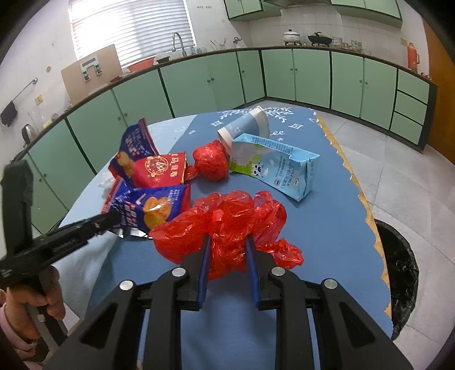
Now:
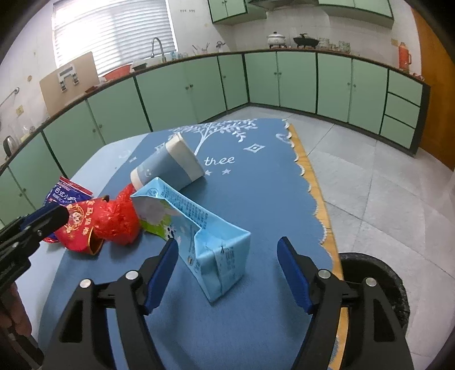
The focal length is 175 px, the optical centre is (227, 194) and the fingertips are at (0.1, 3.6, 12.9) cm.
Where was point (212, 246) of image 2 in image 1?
[304, 158]
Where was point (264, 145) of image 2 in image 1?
[302, 124]
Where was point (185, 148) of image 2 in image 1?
[264, 116]
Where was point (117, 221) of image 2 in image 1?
[220, 157]
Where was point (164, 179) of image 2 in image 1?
[251, 134]
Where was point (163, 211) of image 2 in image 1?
[254, 153]
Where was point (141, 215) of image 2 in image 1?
[233, 157]
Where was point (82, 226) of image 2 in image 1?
[168, 171]
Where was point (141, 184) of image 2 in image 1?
[231, 137]
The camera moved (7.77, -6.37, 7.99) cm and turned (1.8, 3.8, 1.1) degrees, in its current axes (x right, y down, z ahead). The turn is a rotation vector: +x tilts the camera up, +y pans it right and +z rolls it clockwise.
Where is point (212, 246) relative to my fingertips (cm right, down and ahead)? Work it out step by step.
Match in image 1: (304, 158)
Lens distortion: small
Without the rotation = (304, 158) rotated by (-1.8, -3.8, -1.1) degrees = (289, 163)
Disparity in y = 163 - 246 = -83 px
Pixels from centre = 163 - 194 = -31 px
Depth = (focal length * move down - pixels from centre * move ahead) / disparity = (175 * (-6.37) - (-31) * 7.99) / (-83) = (-1114.75 - (-247.69)) / (-83) = -867.06 / (-83) = 10.4 cm
Right of the camera ≈ -1.0 cm
Down from the camera ≈ 3.2 cm
Offset = (right, down, depth) - fingertips = (-1.0, 3.2, 10.4) - (0.1, 3.6, 12.9) = (-1.1, -0.4, -2.5) cm
Is that point where the fingertips would close? maybe
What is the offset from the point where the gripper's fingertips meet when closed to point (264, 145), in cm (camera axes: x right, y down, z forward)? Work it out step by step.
Match in image 1: (302, 124)
Lens distortion: too large to triangulate
Depth by eye ≈ 26.4 cm
Right of the camera ≈ 5.8 cm
Down from the camera ≈ -7.7 cm
Offset = (right, down, depth) - fingertips = (5.8, -7.7, 26.4) - (0.1, 3.6, 12.9) = (5.7, -11.3, 13.5) cm
Is that point where the fingertips would close? no
